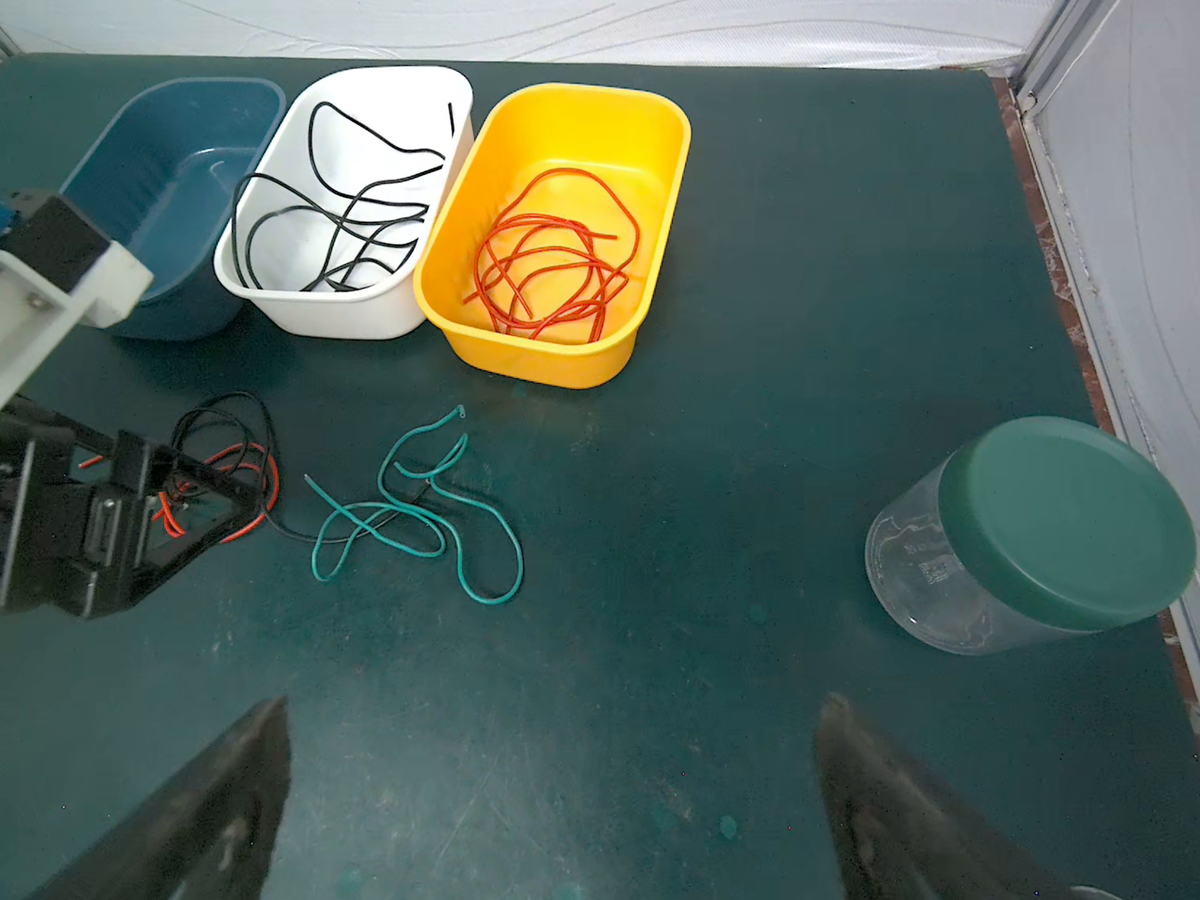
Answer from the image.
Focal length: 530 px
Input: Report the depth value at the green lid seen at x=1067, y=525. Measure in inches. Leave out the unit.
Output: 8.3
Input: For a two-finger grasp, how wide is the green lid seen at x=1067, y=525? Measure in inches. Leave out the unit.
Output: 3.2
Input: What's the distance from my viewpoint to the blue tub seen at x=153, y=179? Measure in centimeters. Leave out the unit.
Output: 51.3
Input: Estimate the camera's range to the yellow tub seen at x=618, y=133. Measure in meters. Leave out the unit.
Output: 0.455
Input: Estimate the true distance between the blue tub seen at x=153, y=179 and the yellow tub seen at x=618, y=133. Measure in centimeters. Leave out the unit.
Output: 44.4
